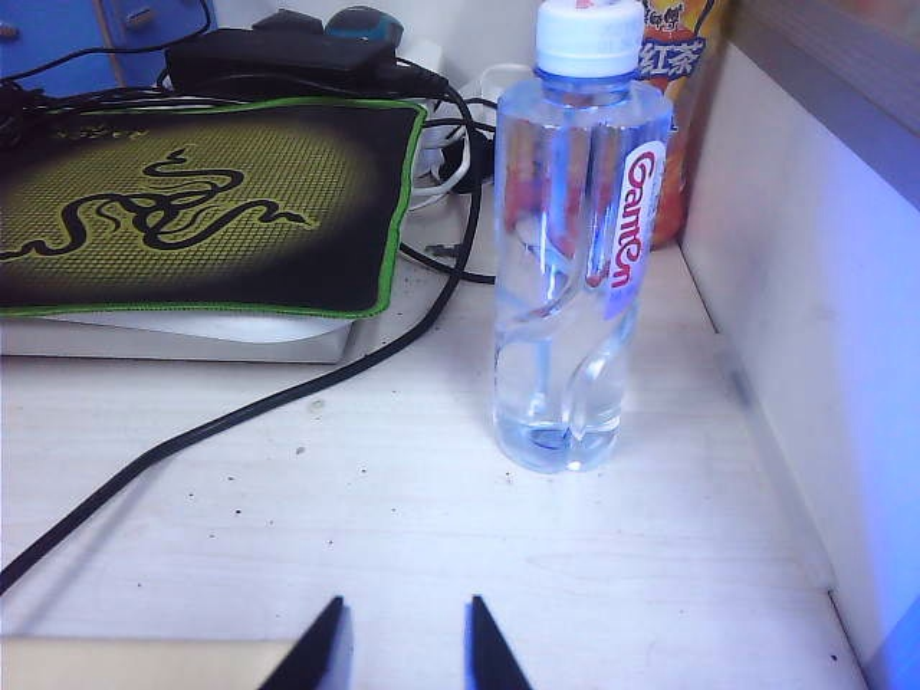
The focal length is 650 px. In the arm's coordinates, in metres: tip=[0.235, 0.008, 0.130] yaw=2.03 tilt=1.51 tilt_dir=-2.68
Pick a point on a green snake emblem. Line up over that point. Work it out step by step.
Green snake emblem: at (189, 209)
Spot straight below the gripper: below the picture
Gap right in the picture: about -0.144 m
Gap up in the picture: about 0.261 m
Picture right, in the arm's axes = (cos(yaw), sin(yaw)) = (cos(2.03), sin(2.03)) = (-0.443, 0.896)
Picture up, in the arm's axes = (-sin(yaw), cos(yaw)) = (-0.896, -0.443)
Move = gap right * picture right + gap up * picture up = -0.144 * (-0.443, 0.896) + 0.261 * (-0.896, -0.443) = (-0.170, -0.245) m
Target = tip + move = (0.235, 0.008) + (-0.170, -0.245) = (0.065, -0.237) m
Length of the move = sqrt((-0.170)^2 + (-0.245)^2) = 0.298 m
Already lined up (within 0.02 m)? 0.298 >= 0.02, so no
